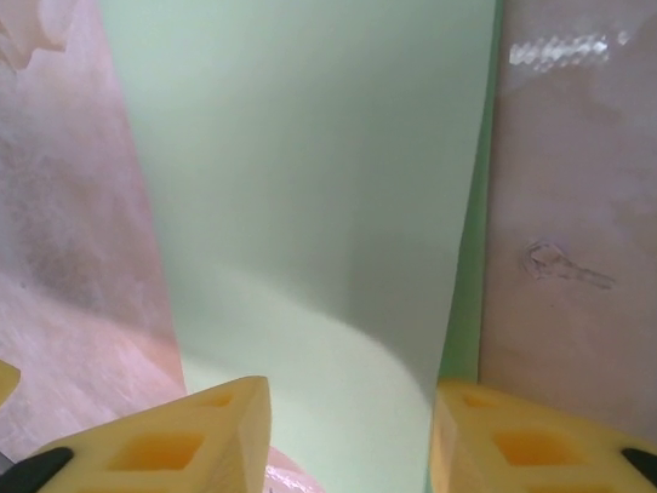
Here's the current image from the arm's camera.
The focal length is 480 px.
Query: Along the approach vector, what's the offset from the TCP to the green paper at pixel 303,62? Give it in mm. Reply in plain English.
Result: Ignoring sideways offset, the green paper at pixel 303,62 is ahead of the fingertips along the tool axis by 24 millimeters.
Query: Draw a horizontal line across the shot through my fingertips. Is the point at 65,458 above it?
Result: No.
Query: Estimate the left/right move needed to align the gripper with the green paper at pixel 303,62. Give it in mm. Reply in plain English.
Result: Measured sideways from the fingers, the position of the green paper at pixel 303,62 is 8 millimeters to the left.
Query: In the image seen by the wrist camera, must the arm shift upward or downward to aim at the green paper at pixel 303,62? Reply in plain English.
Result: To point right at the green paper at pixel 303,62, the image-frame shift for the gripper is up.
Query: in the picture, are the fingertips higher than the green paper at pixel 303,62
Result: No.
